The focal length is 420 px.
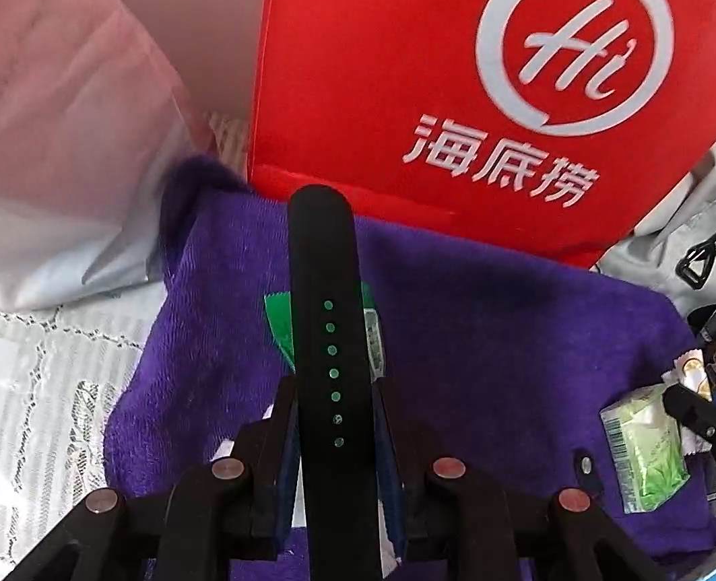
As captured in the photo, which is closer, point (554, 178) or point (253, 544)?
point (253, 544)

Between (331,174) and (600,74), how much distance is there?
126 millimetres

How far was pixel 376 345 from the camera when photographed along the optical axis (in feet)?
0.65

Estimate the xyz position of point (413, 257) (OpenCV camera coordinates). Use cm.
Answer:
(2.9, -1.7, 21.0)

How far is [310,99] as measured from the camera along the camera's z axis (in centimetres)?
14.8

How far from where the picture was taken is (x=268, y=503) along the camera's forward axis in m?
0.07

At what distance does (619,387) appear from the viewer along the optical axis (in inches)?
9.26

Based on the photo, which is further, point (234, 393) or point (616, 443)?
point (616, 443)

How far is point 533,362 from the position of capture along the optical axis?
0.23 meters

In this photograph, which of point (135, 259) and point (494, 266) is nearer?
point (135, 259)

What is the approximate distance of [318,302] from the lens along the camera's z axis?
0.363ft

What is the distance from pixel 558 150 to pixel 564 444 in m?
0.16

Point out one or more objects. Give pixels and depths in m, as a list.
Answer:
- light green sachet (646,447): 0.196 m
- red paper bag (510,39): 0.119 m
- purple towel (510,329): 0.234 m
- black watch strap (329,329): 0.110 m

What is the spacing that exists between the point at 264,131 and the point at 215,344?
0.09 meters

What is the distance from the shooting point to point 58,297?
0.15 m

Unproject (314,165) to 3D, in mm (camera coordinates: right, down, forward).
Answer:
(-19, -56, 180)

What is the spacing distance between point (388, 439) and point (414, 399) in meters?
0.11

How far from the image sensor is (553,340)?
9.37 inches
